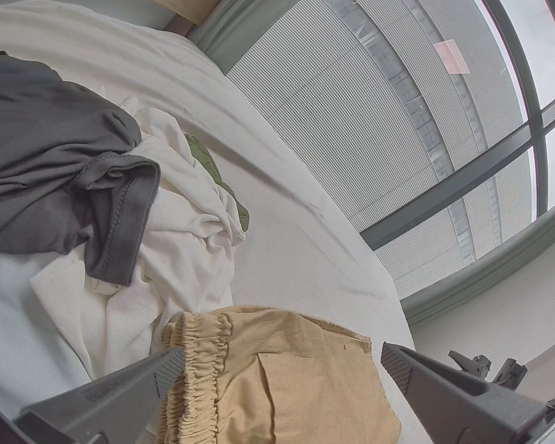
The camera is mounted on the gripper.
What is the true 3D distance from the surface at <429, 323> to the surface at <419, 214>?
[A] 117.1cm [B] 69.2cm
A
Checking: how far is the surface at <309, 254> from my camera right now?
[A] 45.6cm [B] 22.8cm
A
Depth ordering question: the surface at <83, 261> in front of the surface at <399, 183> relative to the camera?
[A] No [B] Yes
B
